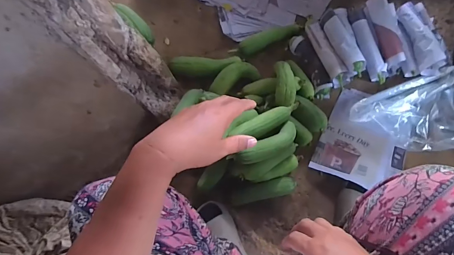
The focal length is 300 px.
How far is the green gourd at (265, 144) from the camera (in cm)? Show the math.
Edge pixels: (236, 161), (294, 124)
Real span ≈ 16.9 cm
Span in the image = √((294 - 236)² + (161 - 124)²) = 69 px
Distance = focal length · real span / span in the image = 300 · 16.9 / 69 = 73.5 cm
